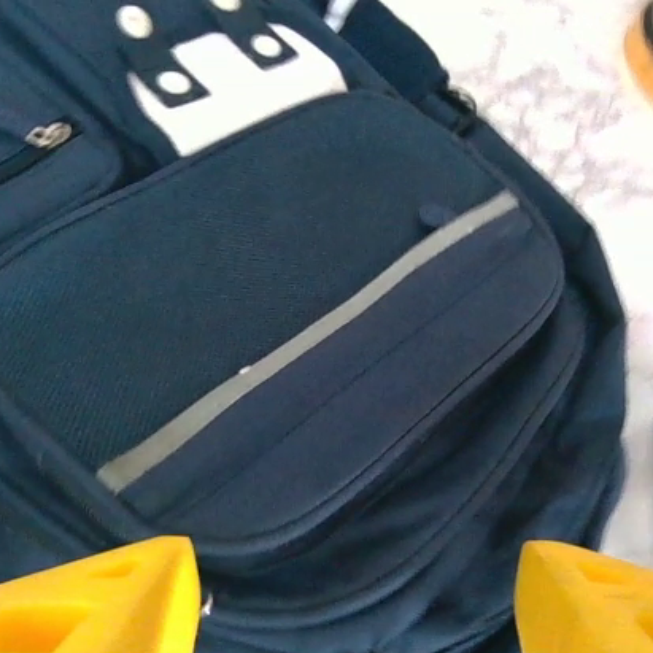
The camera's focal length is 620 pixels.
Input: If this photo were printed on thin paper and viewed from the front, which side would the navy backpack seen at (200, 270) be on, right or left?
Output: Left
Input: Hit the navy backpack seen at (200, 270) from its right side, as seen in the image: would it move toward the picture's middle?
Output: No
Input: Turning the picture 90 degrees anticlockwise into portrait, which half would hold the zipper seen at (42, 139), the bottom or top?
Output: Bottom
